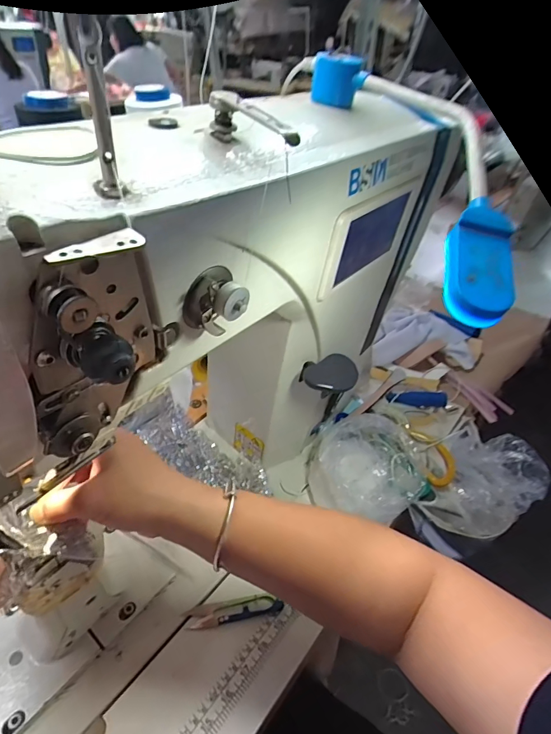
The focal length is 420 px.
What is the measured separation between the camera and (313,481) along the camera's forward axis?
0.53m

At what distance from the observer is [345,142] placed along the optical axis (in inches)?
11.62

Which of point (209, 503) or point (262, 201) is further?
point (209, 503)

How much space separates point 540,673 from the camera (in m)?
0.23

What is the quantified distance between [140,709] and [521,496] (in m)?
0.51

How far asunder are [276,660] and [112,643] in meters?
0.16

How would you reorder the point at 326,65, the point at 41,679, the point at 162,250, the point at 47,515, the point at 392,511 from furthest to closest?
the point at 392,511 > the point at 41,679 > the point at 326,65 > the point at 47,515 > the point at 162,250

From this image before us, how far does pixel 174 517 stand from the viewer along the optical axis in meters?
0.28

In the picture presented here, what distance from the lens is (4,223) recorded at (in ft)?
0.51

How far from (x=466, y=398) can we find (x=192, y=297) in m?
0.63

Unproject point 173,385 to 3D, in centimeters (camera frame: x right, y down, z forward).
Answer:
(-14.1, 2.5, 58.0)

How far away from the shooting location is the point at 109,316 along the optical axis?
199mm

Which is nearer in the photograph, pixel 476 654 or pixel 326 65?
pixel 476 654

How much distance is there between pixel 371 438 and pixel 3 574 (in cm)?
41.9

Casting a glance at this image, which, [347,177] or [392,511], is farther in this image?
[392,511]

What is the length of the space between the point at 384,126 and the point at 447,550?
0.54m

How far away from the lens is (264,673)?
0.39 metres

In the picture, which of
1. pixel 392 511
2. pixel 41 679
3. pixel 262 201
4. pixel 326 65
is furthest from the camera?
pixel 392 511

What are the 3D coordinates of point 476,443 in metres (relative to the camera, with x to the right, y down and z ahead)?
(0.321, 0.122, 0.665)

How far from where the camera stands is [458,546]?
58.8 centimetres

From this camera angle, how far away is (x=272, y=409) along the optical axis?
1.585 feet

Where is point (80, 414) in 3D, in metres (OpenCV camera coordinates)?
(-0.101, 0.025, 0.216)

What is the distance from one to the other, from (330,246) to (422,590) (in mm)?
255
